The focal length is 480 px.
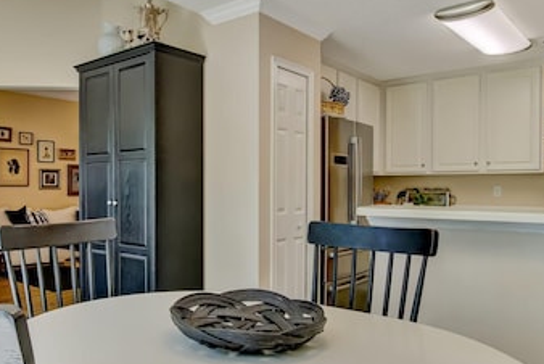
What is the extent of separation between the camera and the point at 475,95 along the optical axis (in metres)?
4.84

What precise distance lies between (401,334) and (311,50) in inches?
104

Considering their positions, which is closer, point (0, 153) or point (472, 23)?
point (472, 23)

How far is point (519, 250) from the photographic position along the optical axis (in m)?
2.15

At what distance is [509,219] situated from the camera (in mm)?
2034

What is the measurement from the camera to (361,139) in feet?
13.8

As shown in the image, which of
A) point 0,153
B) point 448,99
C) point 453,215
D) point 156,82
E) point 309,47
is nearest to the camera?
point 453,215

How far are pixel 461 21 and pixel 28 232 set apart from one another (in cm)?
293

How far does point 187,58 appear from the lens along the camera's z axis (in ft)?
10.2

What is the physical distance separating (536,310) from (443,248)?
43cm

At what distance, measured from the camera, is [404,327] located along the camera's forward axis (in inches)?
51.4

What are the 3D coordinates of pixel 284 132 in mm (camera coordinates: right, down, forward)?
(64, -324, 3198)

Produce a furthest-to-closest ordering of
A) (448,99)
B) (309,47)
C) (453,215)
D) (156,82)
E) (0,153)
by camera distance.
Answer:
(0,153), (448,99), (309,47), (156,82), (453,215)

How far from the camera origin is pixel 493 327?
2.21 metres

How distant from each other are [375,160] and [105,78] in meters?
3.13

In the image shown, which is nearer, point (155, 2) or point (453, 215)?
point (453, 215)

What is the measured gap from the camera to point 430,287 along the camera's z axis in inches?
93.4

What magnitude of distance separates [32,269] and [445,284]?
181 inches

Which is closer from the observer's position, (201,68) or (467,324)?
(467,324)

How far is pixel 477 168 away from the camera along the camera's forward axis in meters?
4.82

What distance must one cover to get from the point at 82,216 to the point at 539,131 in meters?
3.99

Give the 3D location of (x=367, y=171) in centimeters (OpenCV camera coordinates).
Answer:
(82, -9, 436)

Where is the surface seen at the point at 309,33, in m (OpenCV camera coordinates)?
(0.25, -1.05, 3.45)
